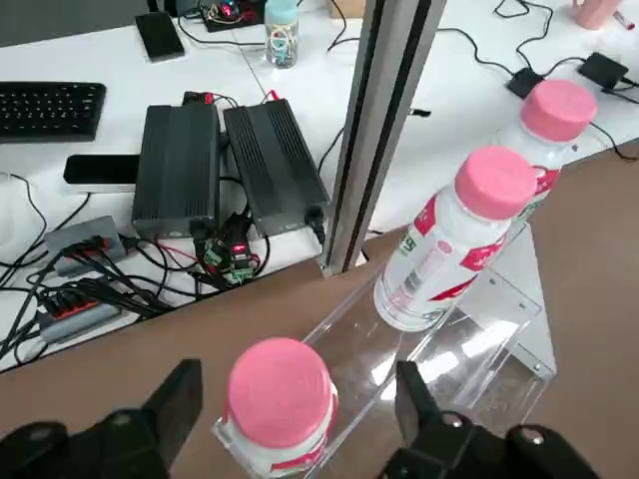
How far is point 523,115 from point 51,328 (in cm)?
58.7

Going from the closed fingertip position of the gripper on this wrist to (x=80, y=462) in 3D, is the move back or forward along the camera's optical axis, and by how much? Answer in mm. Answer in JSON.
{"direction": "back", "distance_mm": 63}

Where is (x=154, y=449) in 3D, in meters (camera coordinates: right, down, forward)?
(-0.036, 0.044, 0.082)

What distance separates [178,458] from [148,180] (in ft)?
1.294

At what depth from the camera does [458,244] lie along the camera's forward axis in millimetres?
226

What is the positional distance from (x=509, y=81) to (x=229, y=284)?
751 millimetres

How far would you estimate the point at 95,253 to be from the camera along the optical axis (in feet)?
1.808

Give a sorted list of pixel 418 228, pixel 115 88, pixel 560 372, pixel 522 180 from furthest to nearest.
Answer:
1. pixel 115 88
2. pixel 560 372
3. pixel 418 228
4. pixel 522 180

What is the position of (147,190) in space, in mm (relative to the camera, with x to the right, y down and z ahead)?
(-265, -84, 588)

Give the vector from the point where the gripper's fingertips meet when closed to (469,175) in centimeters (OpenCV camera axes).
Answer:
(8.6, -8.7, 4.6)

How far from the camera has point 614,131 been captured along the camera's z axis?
31.63 inches

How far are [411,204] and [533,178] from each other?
1.567 ft

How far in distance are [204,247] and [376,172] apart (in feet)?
1.054

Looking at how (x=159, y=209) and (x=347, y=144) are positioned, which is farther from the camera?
(x=159, y=209)

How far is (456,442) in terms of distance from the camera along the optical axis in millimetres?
91

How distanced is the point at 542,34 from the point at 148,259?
1.060 metres

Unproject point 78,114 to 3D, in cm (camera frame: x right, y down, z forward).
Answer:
(-44.6, -24.1, 70.6)

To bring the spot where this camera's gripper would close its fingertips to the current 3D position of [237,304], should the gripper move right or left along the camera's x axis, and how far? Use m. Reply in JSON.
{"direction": "left", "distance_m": 0.113}

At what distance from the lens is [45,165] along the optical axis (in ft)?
2.187

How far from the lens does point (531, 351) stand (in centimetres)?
47.6

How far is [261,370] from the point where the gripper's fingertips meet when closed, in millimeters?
26

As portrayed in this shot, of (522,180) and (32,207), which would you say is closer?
(522,180)

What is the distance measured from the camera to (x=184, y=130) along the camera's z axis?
0.652 metres

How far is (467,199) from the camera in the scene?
20.6 centimetres

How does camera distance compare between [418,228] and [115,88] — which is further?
[115,88]

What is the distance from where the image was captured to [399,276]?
28.8 cm

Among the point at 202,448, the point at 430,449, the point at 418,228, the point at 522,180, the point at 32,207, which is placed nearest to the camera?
the point at 430,449
